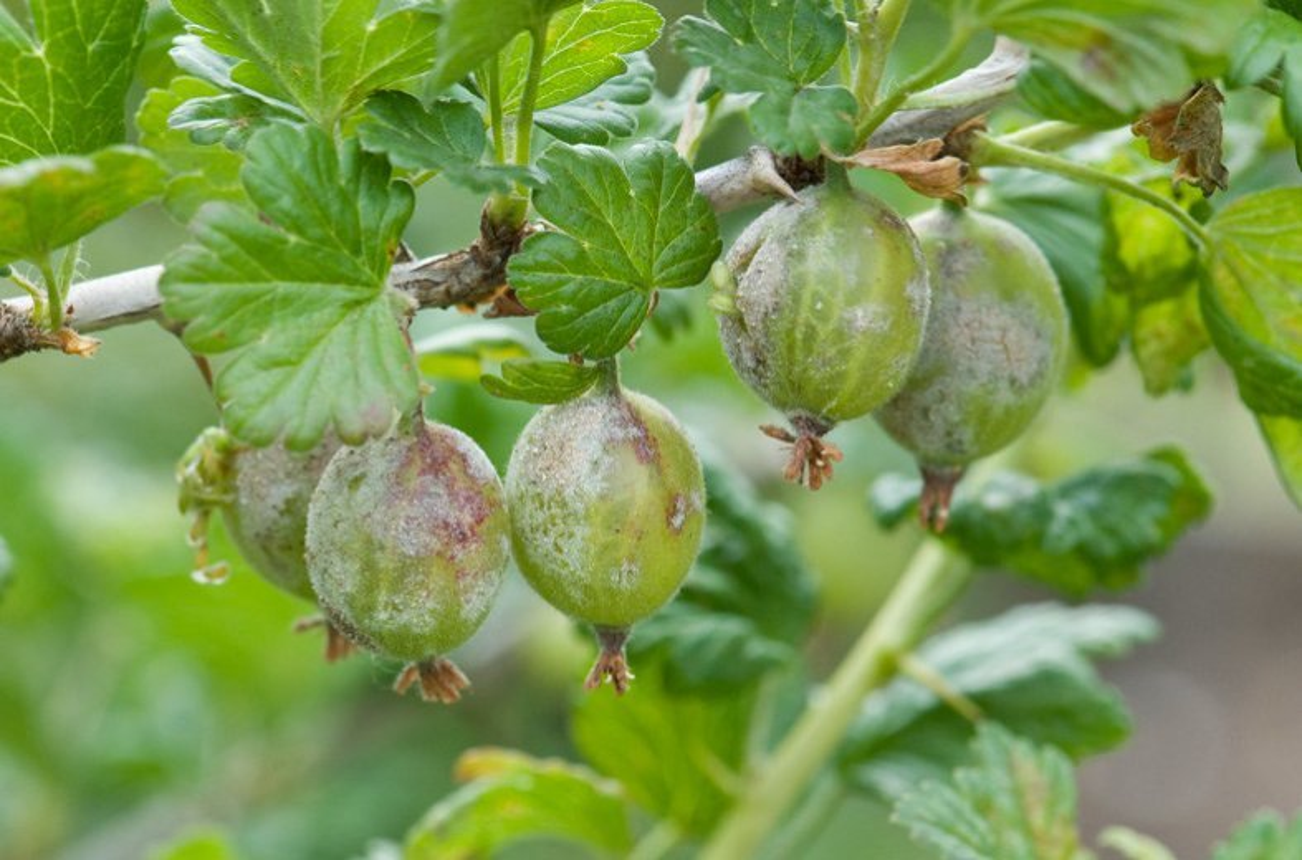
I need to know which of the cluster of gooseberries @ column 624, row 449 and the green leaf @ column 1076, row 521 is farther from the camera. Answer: My answer is the green leaf.
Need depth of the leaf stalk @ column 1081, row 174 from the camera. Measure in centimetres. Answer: I'd say 20.7 centimetres.
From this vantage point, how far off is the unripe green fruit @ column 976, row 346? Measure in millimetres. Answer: 219 millimetres, roughly.
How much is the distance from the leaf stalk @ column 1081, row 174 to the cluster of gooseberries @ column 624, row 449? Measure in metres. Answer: Looks like 0.044 metres.
